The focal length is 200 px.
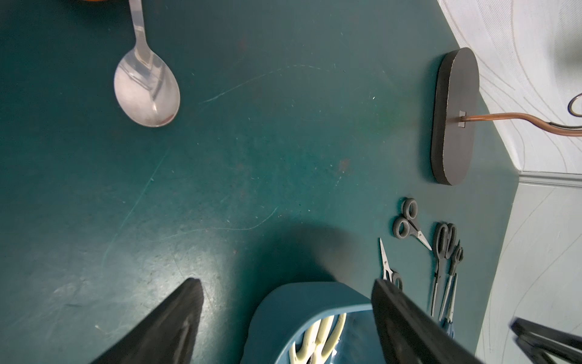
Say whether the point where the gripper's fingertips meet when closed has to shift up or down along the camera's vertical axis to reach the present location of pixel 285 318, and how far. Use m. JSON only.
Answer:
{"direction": "down", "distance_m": 0.054}

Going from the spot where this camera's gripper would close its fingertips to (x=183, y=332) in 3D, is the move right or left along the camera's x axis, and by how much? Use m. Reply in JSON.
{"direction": "left", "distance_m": 0.042}

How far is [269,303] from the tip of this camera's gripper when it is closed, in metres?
0.11

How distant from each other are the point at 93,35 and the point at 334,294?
257mm

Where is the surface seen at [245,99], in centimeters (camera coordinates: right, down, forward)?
(-3.8, -6.4, 18.0)

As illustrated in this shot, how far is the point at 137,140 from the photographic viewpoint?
143 millimetres

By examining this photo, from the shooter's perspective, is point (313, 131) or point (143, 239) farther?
point (313, 131)

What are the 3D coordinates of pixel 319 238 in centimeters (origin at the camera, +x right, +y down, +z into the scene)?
(3.6, 6.7, 23.7)

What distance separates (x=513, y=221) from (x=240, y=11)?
878 millimetres

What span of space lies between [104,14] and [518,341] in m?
0.44

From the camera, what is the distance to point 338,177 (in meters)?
0.24

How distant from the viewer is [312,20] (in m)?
0.21

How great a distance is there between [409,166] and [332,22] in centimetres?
22.3

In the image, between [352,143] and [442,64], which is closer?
[352,143]

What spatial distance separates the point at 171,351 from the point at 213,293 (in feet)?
0.37

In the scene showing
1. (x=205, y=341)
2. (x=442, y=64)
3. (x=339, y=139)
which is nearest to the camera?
(x=205, y=341)

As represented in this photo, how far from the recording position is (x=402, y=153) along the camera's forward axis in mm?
306

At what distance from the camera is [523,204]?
2.009ft

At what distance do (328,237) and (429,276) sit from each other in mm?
284

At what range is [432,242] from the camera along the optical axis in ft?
1.25

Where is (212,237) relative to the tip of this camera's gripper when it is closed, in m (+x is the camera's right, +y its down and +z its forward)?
(-0.066, -0.002, 0.080)

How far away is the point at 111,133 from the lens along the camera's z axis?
13.6cm

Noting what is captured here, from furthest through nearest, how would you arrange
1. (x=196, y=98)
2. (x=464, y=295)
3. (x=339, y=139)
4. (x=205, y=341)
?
(x=464, y=295) > (x=339, y=139) > (x=205, y=341) > (x=196, y=98)

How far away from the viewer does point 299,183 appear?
0.22m

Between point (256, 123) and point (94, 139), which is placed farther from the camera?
point (256, 123)

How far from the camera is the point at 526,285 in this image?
546mm

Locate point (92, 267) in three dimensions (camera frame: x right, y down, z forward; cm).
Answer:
(-13.3, 5.7, 13.7)
